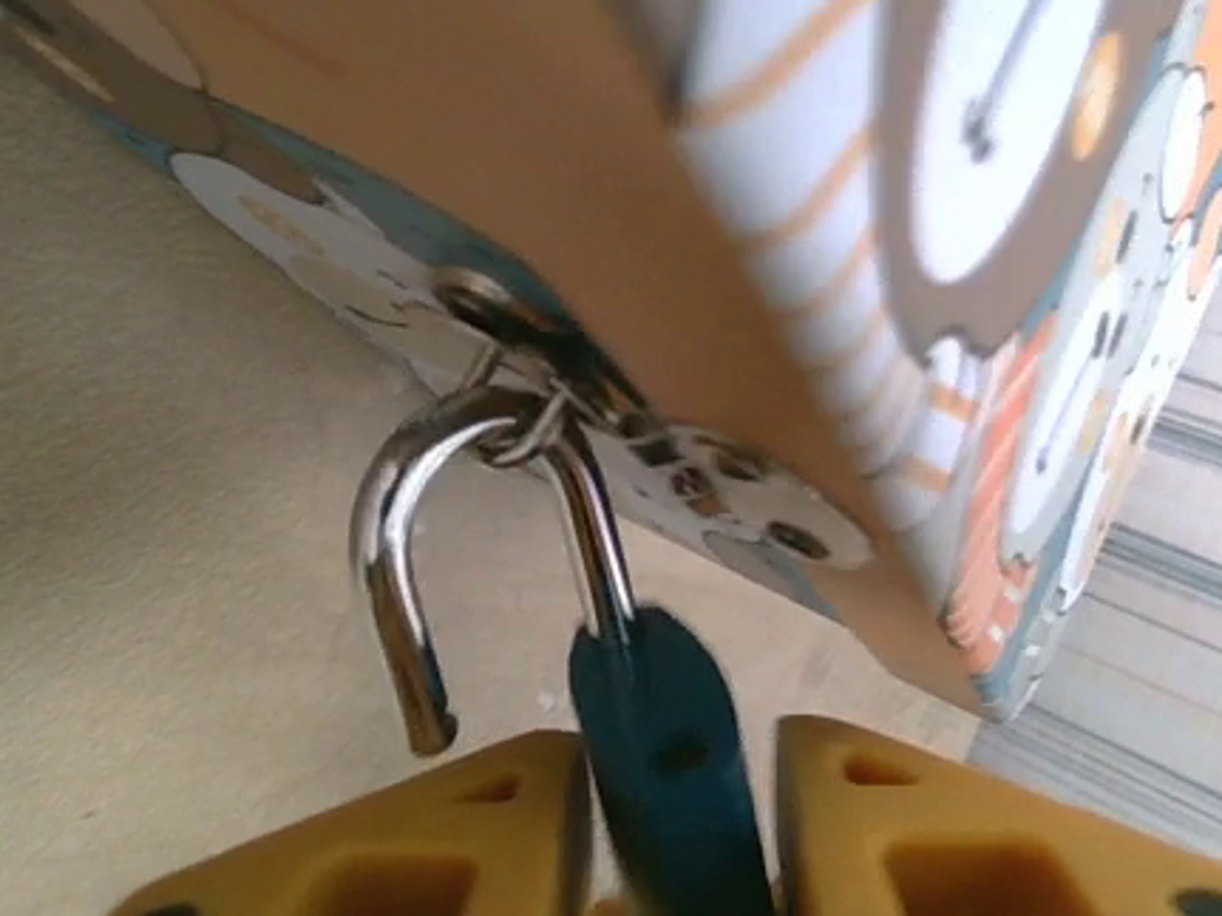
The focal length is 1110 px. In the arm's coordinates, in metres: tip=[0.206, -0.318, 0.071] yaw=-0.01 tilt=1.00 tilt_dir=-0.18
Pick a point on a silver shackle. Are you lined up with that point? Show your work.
Silver shackle: pixel (395, 551)
Where the gripper would land if lowered vertically: (242, 530)
Error right in the image ≈ -0.008 m (measured in the arm's xy plane; from this camera angle, the point appears right of the landing spot)
Error up in the image ≈ 0.021 m
Image right, in the arm's axes = (cos(yaw), sin(yaw)) = (cos(-0.01), sin(-0.01)) = (1.000, -0.010)
Image up, in the arm's axes = (-sin(yaw), cos(yaw)) = (0.010, 1.000)
Move = error right × image right + error up × image up = -0.008 × (1.000, -0.010) + 0.021 × (0.010, 1.000) = (-0.008, 0.021) m
New position = tip + move = (0.206, -0.318) + (-0.008, 0.021) = (0.198, -0.297) m
Distance to move = √((-0.008)² + 0.021²) = 0.022 m
Lined up (within 0.02 m)? 0.022 ≥ 0.02, so no
